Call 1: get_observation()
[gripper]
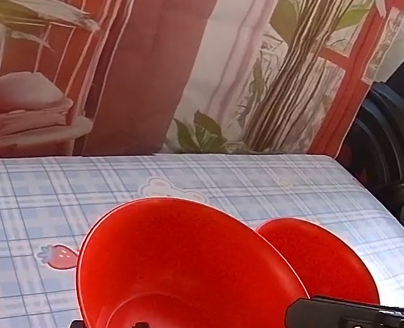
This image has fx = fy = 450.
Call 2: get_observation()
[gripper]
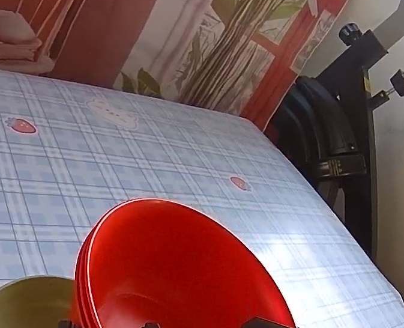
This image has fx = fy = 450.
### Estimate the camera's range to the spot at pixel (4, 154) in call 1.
49.6 centimeters.

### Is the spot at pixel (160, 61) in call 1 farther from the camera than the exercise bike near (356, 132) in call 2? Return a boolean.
False

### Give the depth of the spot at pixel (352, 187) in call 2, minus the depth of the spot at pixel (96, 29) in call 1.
47.5 centimeters.

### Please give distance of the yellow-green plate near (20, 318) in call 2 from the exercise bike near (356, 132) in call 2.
88.3 centimeters.

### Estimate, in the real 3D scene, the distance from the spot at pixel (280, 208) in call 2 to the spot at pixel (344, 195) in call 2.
44.3 centimeters.

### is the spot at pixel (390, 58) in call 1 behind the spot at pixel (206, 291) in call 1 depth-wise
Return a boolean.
True

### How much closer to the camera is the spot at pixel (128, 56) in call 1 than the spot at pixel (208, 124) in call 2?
14.3 centimeters.

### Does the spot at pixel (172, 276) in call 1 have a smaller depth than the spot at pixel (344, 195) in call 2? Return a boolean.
True

